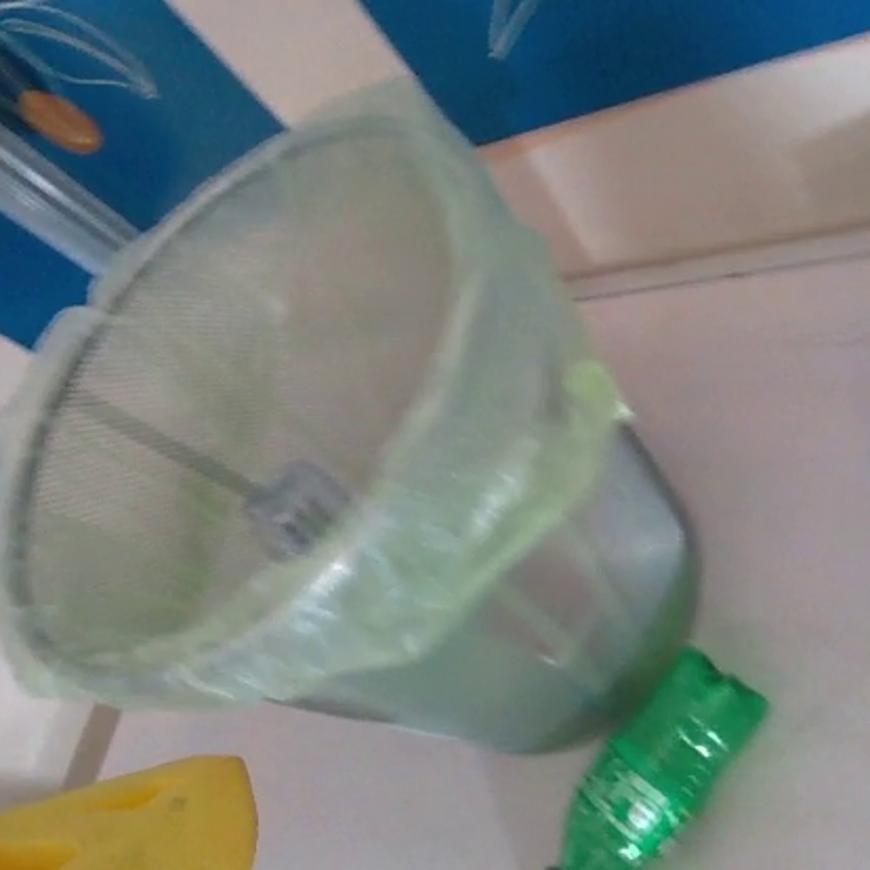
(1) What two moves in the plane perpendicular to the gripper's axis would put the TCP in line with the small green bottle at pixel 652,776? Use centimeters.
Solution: 4.4 cm right; 23.2 cm down.
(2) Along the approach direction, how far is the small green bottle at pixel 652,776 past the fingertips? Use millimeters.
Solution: 237 mm.
